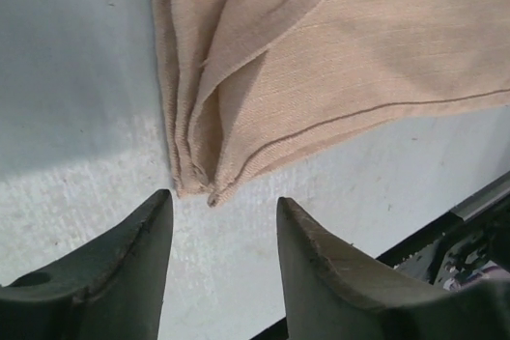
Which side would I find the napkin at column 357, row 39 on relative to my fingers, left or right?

right

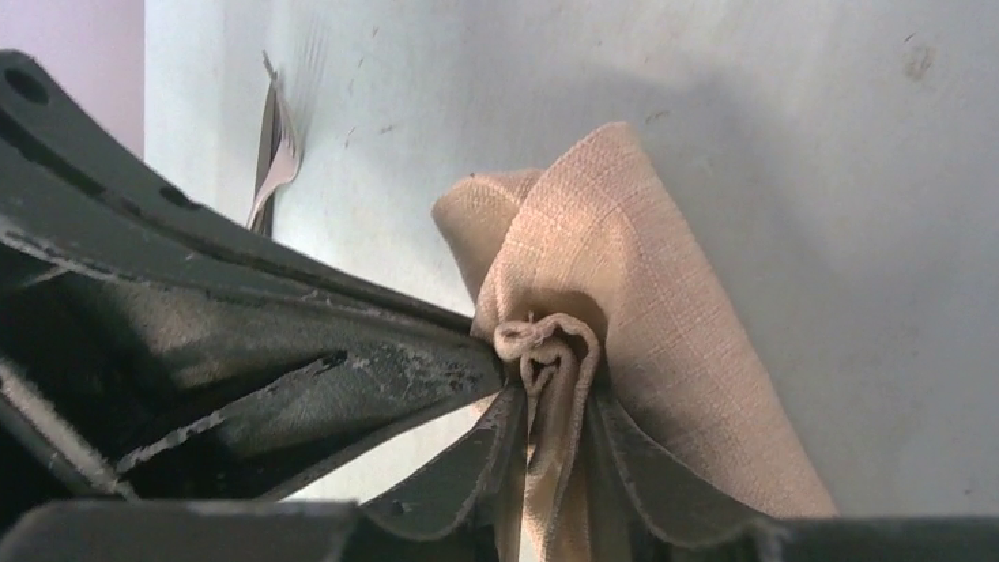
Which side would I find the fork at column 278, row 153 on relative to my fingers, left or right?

left

